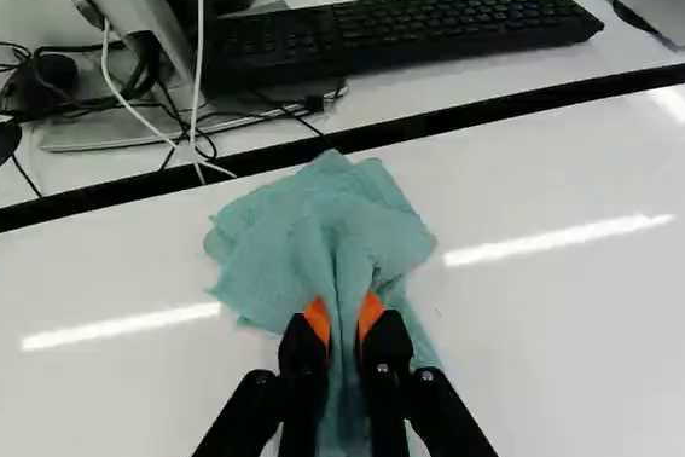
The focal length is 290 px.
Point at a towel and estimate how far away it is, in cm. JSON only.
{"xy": [370, 232], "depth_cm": 19.1}
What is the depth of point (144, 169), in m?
0.292
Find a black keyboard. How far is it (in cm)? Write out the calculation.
Position in the image: (412, 28)
Edges: (204, 58), (579, 5)
Apparent size = √((579 − 204)² + (58 − 5)²) = 379 px
Physical size ≈ 43.0 cm
Distance from the camera = focal length × physical size / apparent size = 290 × 43.0 / 379 = 32.9 cm
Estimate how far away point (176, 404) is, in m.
0.203
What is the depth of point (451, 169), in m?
0.272
